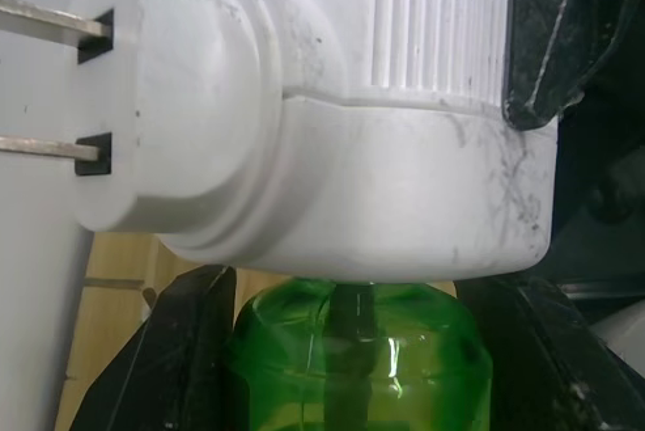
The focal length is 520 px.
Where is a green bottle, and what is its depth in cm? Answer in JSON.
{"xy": [359, 383], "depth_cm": 6.4}
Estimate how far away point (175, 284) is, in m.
0.08
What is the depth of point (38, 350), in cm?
32.4
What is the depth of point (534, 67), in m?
0.06
